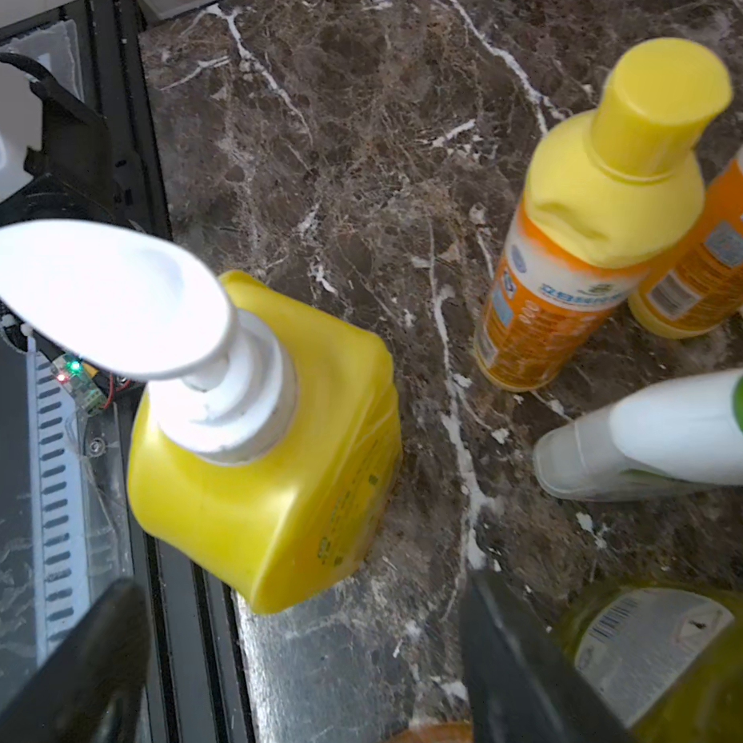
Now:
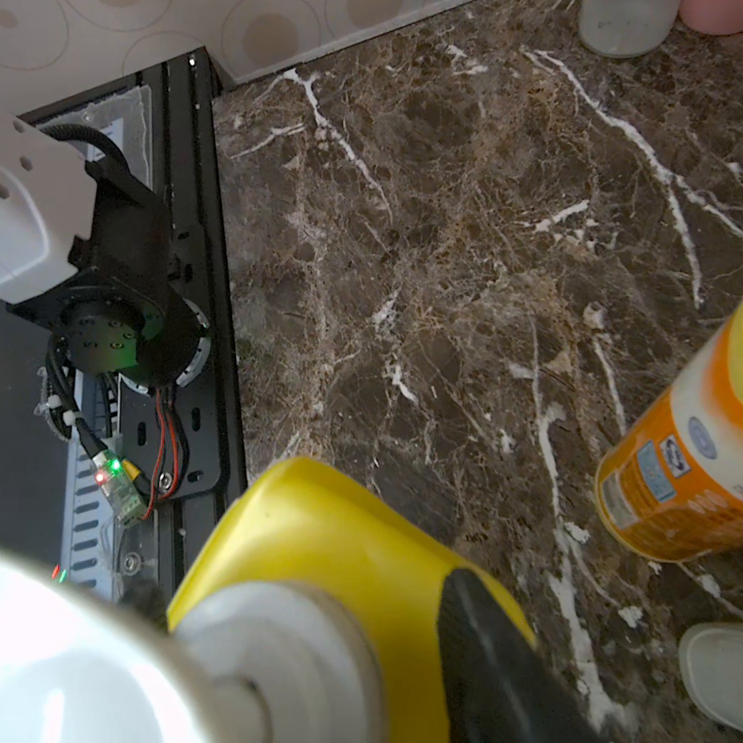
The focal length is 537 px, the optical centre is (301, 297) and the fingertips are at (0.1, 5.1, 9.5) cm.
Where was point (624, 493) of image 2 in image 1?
[489, 337]
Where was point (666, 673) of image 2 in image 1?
[524, 471]
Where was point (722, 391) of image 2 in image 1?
[524, 219]
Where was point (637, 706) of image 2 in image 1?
[503, 497]
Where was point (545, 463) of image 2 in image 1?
[439, 331]
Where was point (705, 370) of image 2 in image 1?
[518, 210]
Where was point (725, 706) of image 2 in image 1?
[559, 480]
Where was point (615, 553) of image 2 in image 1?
[490, 392]
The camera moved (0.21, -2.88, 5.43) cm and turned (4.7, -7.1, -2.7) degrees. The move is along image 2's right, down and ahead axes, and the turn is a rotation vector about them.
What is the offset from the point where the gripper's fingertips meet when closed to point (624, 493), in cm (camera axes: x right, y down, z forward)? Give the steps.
Match in image 1: (489, 337)
Lens distortion: small, but non-square pixels can throw off triangulation
Depth ≈ 22.6 cm
Right of the camera ≈ 13.6 cm
Down from the camera ≈ 7.7 cm
From the fingertips = (right, down, depth) − fingertips = (13.6, 7.7, 22.6) − (0.1, 5.1, 9.5) = (13.5, 2.6, 13.1) cm
Would the fingertips close on that exact spot? no
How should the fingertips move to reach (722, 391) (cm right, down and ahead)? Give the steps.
Match in image 1: (524, 219)
Lens distortion: small, but non-square pixels can throw off triangulation
Depth ≈ 13.4 cm
Right of the camera = (x − centre x) × depth / focal length = (722 − 301) × 13.4 / 537 = 10.5 cm
Down from the camera = (y − centre y) × depth / focal length = (391 − 297) × 13.4 / 537 = 2.3 cm
From the fingertips = (right, down, depth) − fingertips = (10.5, 2.3, 13.4) − (0.1, 5.1, 9.5) = (10.4, -2.8, 3.9) cm
Would the fingertips close on that exact spot? no
